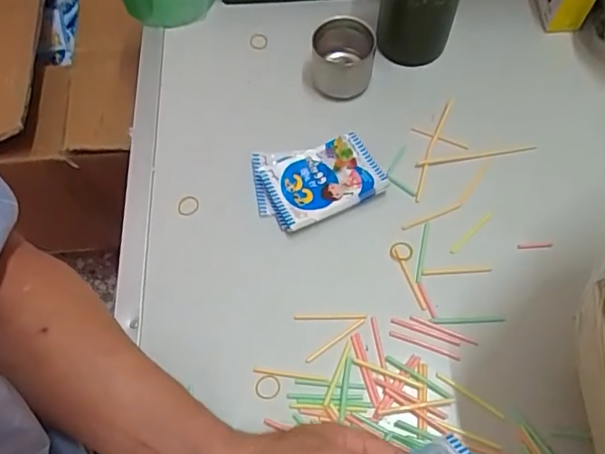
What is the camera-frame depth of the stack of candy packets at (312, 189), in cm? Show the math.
Opposite edges: (258, 207), (387, 177)
True size across the line of sight: about 12.3 cm
Apparent size = sqrt((387 - 258)^2 + (207 - 177)^2) = 132 px
Focal length: about 510 px
Depth = focal length * true size / apparent size = 510 * 12.3 / 132 = 47.5 cm
